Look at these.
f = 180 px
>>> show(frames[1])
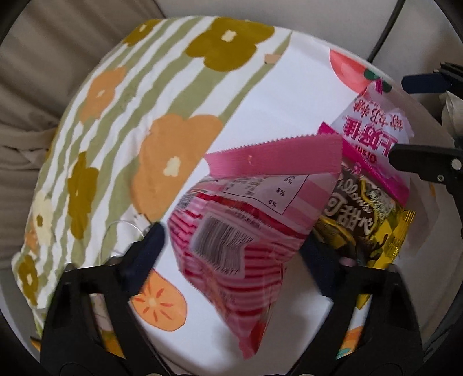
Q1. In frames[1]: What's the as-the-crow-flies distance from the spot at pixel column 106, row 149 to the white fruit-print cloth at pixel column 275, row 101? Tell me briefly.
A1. 20.1 inches or so.

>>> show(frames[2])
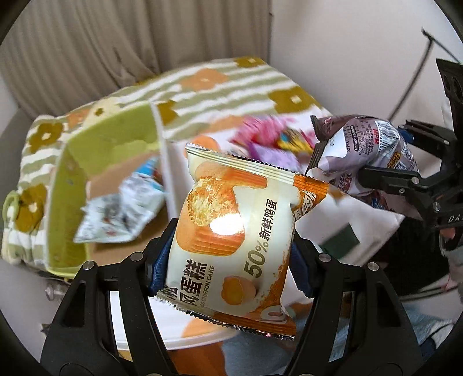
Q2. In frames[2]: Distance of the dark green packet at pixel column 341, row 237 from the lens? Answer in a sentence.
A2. Its depth is about 10.9 inches.

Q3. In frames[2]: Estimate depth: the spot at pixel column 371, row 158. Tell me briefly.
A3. Approximately 4.0 inches.

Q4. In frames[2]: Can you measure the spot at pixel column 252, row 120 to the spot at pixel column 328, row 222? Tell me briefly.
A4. Close to 10.0 inches.

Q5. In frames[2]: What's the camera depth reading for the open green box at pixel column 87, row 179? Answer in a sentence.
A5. It's about 13.9 inches away.

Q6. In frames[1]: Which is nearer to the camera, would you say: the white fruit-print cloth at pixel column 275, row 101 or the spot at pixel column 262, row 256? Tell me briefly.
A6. Going with the spot at pixel column 262, row 256.

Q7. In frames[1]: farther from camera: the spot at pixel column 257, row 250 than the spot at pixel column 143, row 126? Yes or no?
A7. No.

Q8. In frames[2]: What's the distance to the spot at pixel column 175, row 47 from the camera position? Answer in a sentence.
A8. Its depth is about 39.6 inches.

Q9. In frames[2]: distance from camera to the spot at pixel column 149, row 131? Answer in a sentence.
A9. I'd estimate 14.9 inches.

